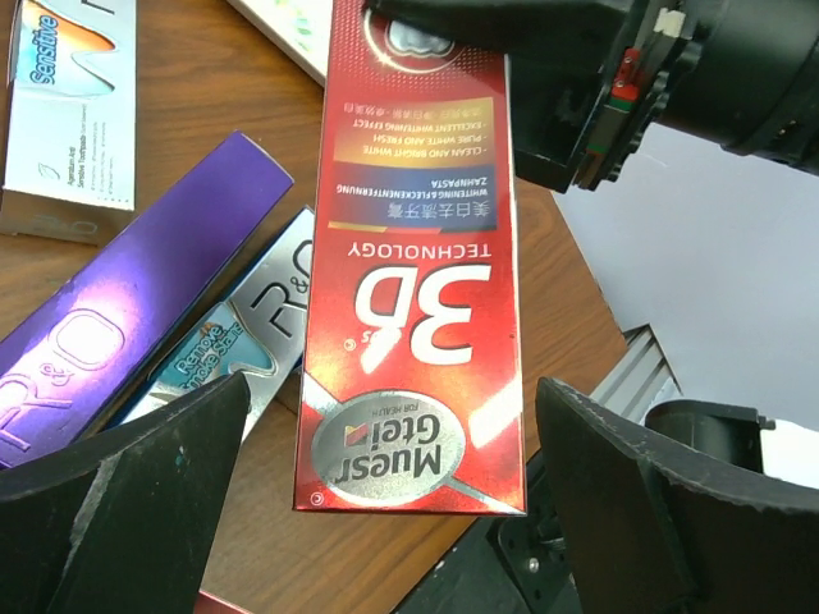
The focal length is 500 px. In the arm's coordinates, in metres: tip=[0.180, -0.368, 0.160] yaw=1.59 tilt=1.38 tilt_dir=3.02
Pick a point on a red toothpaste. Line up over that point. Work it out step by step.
Red toothpaste: pixel (411, 421)
Spot straight below the gripper: (390, 393)
Error right in the image ≈ -0.009 m, after correcting for the viewing angle (in raw pixels, the point is right of the landing spot)
Error up in the image ≈ -0.015 m
Image right, in the arm's axes = (cos(yaw), sin(yaw)) = (cos(1.59), sin(1.59)) = (-0.019, 1.000)
Image up, in the arm's axes = (-sin(yaw), cos(yaw)) = (-1.000, -0.019)
Move = error right × image right + error up × image up = -0.009 × (-0.019, 1.000) + (-0.015) × (-1.000, -0.019) = (0.015, -0.009) m
New position = tip + move = (0.180, -0.368) + (0.015, -0.009) = (0.195, -0.377) m
Distance to move = √(0.015² + (-0.009)²) = 0.017 m
Lined up before the move (within 0.02 m)? 0.017 < 0.02, so yes
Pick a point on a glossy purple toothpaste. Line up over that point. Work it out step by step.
Glossy purple toothpaste: pixel (67, 361)
Spot straight below the gripper: (390, 393)
Error right in the image ≈ -0.078 m
Error up in the image ≈ 0.021 m
Image right, in the arm's axes = (cos(yaw), sin(yaw)) = (cos(1.59), sin(1.59)) = (-0.019, 1.000)
Image up, in the arm's axes = (-sin(yaw), cos(yaw)) = (-1.000, -0.019)
Move = error right × image right + error up × image up = -0.078 × (-0.019, 1.000) + 0.021 × (-1.000, -0.019) = (-0.020, -0.078) m
New position = tip + move = (0.180, -0.368) + (-0.020, -0.078) = (0.160, -0.446) m
Distance to move = √((-0.020)² + (-0.078)²) = 0.081 m
Lined up before the move (within 0.02 m)? 0.081 ≥ 0.02, so no
